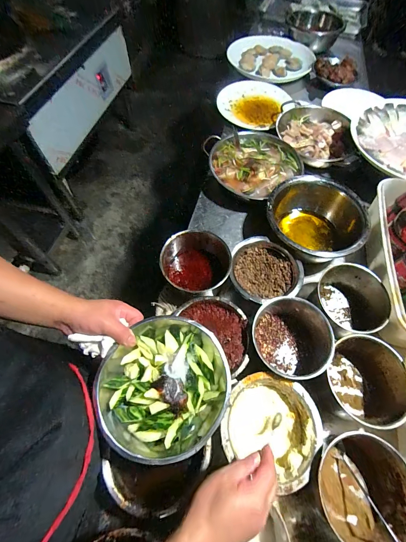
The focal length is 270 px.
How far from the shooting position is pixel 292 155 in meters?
0.806

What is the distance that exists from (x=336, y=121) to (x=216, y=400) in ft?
3.138

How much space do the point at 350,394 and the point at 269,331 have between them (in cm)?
20.7

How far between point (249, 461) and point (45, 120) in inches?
64.16

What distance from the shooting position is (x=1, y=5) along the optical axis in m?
1.255

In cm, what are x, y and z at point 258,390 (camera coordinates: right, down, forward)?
(11.3, 23.5, 55.1)

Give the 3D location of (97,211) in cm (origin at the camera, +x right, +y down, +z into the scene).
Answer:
(-63.9, -36.8, 167.6)

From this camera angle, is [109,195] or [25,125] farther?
[109,195]

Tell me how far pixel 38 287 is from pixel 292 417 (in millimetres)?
498

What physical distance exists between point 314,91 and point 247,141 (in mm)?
547

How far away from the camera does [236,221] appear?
757 millimetres

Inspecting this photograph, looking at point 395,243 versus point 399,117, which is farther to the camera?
point 399,117

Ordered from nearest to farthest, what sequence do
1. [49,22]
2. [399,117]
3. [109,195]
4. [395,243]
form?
1. [395,243]
2. [399,117]
3. [49,22]
4. [109,195]

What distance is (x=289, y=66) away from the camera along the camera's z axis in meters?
1.123

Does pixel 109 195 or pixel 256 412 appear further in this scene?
pixel 109 195

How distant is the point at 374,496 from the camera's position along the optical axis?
0.479 m

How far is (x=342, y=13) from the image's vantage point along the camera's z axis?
5.001 ft

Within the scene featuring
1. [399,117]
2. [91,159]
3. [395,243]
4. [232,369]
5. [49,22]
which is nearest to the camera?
[232,369]

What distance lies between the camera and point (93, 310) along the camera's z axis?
1.437 ft

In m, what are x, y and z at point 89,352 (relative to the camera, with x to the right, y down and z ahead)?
(-0.179, 0.128, 0.457)

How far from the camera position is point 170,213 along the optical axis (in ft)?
5.265

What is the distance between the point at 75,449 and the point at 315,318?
1.581 feet

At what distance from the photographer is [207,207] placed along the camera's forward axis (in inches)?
30.37
